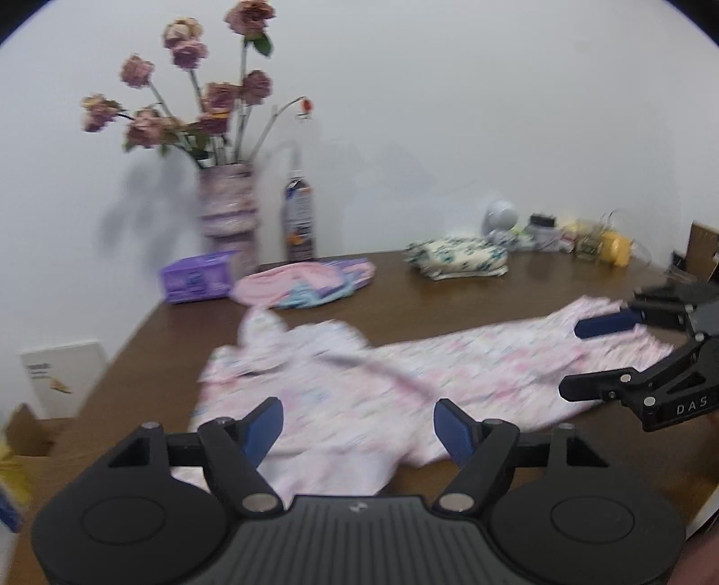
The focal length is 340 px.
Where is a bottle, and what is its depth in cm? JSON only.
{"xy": [299, 225], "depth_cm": 70.9}
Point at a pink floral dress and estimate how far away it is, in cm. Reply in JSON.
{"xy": [405, 387], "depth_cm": 31.0}
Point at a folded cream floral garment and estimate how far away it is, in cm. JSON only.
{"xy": [456, 263], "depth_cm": 59.6}
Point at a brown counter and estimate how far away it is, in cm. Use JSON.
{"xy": [450, 299], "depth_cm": 52.0}
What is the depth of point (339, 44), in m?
0.598
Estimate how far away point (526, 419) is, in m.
0.256
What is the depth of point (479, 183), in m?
0.816
